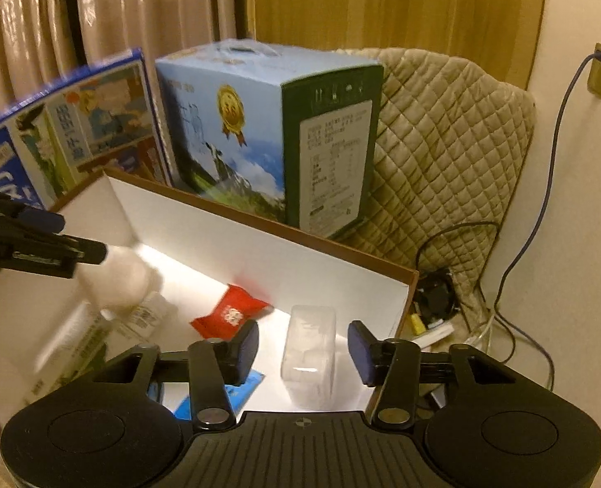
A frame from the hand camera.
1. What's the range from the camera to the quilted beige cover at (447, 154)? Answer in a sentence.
The quilted beige cover at (447, 154) sits about 39.0cm away.
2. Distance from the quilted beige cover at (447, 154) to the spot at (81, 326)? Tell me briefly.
~47.4cm
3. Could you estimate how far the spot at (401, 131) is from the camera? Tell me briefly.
Approximately 35.6cm.
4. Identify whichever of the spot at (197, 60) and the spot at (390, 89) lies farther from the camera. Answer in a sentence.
I think the spot at (390, 89).
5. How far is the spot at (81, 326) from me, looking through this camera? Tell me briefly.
Around 20.0cm.
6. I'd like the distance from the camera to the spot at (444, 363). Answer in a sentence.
The depth is 7.7cm.
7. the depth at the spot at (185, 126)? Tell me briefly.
Depth: 29.7cm.
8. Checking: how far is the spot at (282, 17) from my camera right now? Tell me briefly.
Somewhere near 30.4cm.
